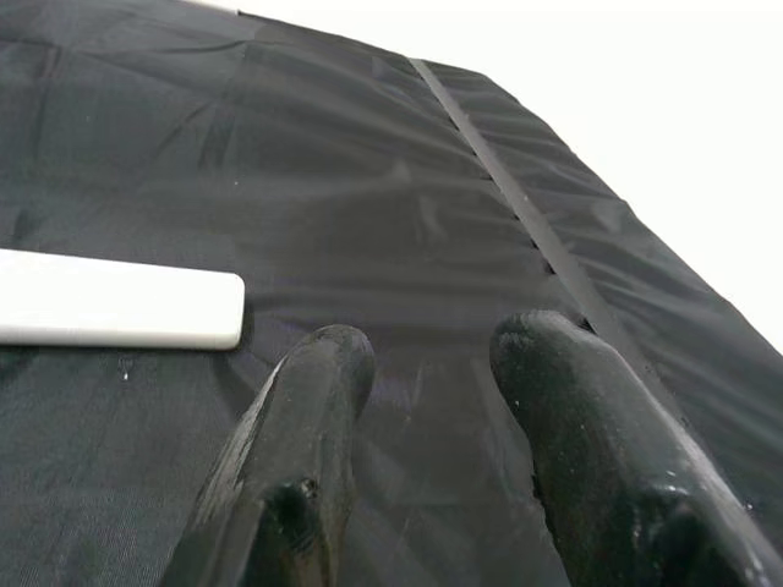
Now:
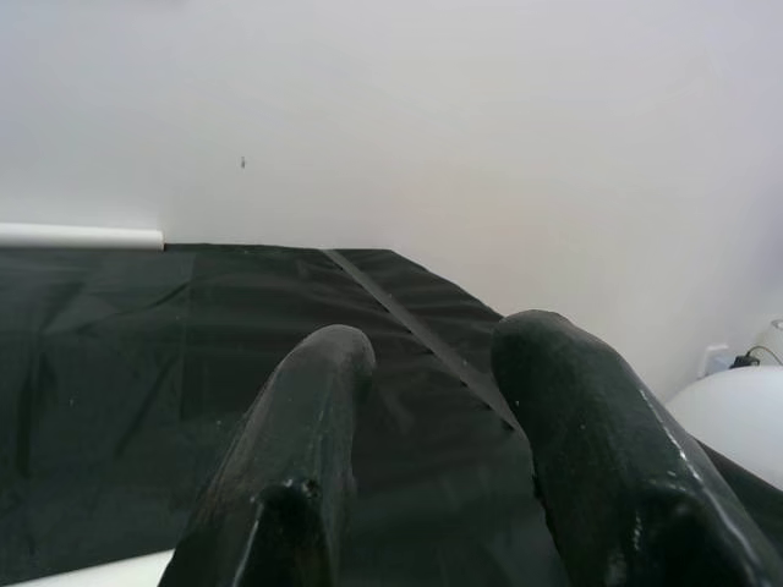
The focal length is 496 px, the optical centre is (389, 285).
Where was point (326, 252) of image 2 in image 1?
[410, 60]
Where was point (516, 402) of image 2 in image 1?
on the gripper
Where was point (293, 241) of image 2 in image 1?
[375, 33]
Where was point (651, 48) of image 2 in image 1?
out of view
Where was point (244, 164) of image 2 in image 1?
out of view
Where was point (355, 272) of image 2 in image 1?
[435, 85]
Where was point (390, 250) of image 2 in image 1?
[484, 74]
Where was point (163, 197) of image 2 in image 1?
out of view
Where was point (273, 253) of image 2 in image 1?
[350, 41]
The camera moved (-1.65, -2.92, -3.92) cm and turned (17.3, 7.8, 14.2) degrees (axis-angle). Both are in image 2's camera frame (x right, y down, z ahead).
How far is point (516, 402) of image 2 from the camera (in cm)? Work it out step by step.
In image 1: it moves with the camera, so can't triangulate
Depth ≈ 9.0 cm
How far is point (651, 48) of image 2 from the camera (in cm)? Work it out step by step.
In image 1: out of view, so can't triangulate
Depth ≈ 76.9 cm
